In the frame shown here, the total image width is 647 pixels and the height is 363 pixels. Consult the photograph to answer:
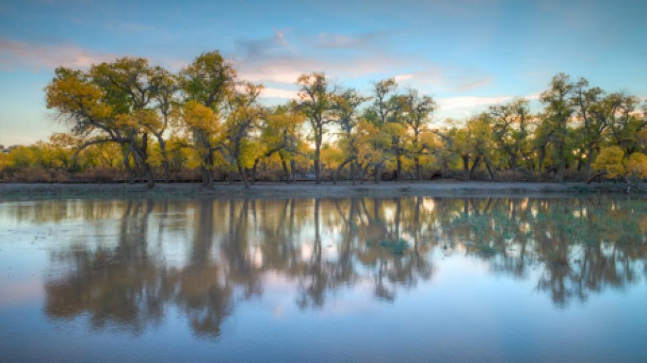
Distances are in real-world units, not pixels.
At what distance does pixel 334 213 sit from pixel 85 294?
1716cm

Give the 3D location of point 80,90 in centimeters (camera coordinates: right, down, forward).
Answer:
(-2293, -864, 3938)

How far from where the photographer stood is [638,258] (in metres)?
12.3

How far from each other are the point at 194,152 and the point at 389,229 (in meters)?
31.4

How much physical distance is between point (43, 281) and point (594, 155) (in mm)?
66756

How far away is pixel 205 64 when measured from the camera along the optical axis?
4419 cm

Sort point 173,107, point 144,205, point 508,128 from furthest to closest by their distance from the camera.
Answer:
point 508,128, point 173,107, point 144,205

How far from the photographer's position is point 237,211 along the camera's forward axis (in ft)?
85.5

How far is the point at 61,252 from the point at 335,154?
141ft

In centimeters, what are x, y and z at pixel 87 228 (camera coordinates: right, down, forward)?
(-1015, 201, 1791)

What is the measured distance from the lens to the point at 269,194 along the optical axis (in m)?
43.1

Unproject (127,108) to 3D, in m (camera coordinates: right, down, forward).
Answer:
(-21.89, -8.14, 46.66)

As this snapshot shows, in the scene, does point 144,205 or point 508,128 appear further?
point 508,128

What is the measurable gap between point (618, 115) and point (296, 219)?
5457cm

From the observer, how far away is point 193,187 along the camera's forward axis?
45781 millimetres

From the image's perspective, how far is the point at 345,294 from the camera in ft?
28.4

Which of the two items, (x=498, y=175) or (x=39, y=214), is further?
(x=498, y=175)

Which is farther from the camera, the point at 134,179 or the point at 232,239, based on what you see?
the point at 134,179

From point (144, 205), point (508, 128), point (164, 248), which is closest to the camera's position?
point (164, 248)

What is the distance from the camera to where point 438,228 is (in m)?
18.1

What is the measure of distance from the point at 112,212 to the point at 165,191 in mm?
18809

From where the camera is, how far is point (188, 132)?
1649 inches

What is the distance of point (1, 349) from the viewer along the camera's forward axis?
6.00 meters
